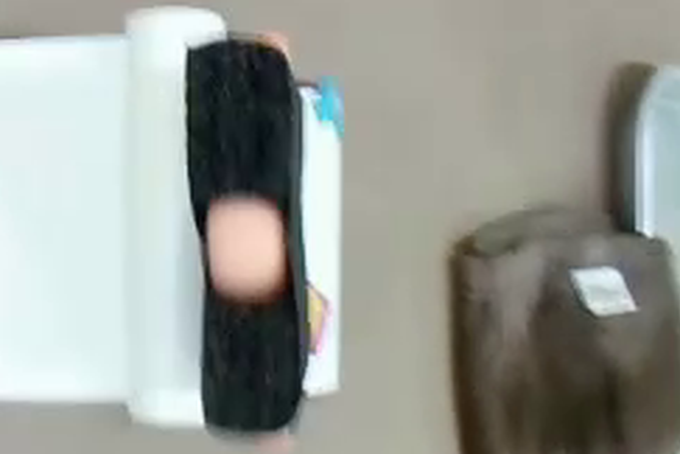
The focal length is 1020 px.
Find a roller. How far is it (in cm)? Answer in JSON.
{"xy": [239, 248], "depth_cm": 19.9}
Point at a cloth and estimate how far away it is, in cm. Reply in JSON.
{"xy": [566, 382], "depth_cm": 49.4}
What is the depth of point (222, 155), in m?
0.197
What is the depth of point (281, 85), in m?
0.195
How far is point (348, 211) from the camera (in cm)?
42.0
